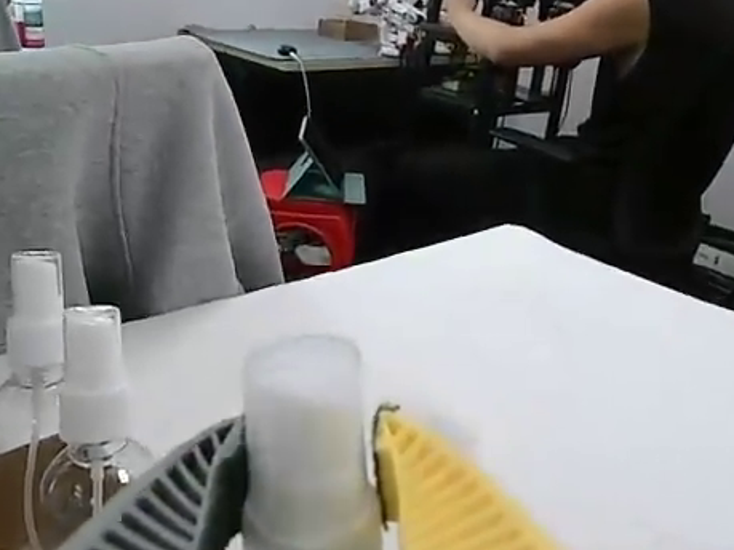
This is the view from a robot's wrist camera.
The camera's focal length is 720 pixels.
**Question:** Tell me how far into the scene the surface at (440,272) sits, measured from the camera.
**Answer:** 630 millimeters

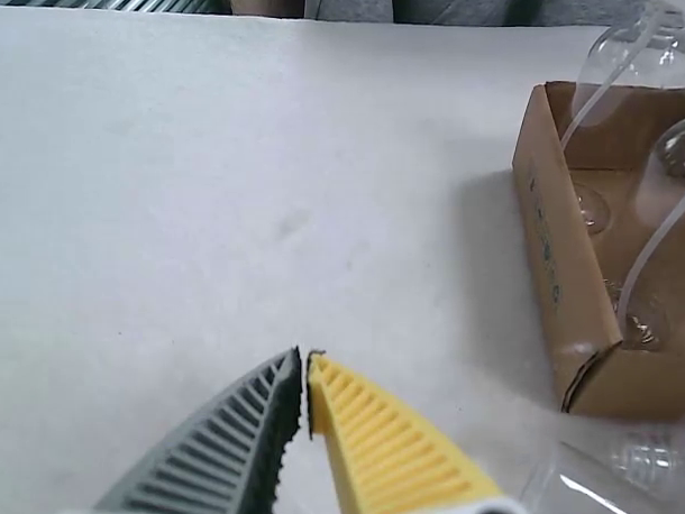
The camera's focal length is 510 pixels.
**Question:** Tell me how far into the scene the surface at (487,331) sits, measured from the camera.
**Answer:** 283 millimeters

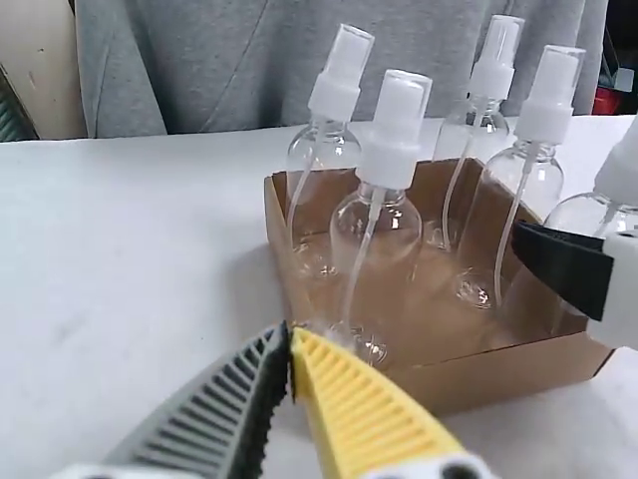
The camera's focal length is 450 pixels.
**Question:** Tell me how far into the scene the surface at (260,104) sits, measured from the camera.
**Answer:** 564 millimeters

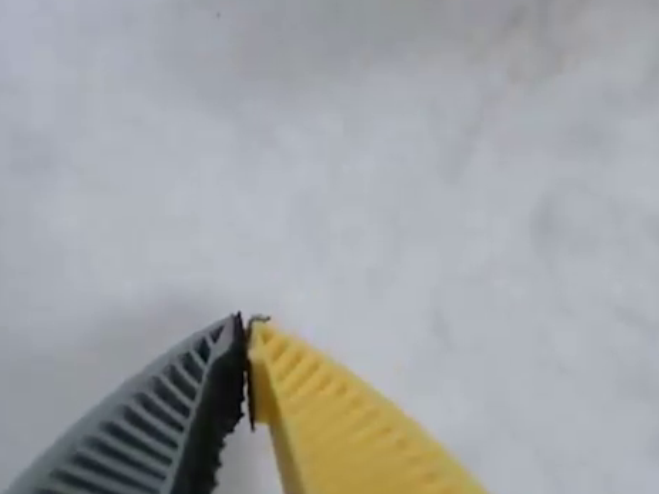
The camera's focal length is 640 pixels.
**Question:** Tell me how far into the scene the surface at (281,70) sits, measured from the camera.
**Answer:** 178 millimeters

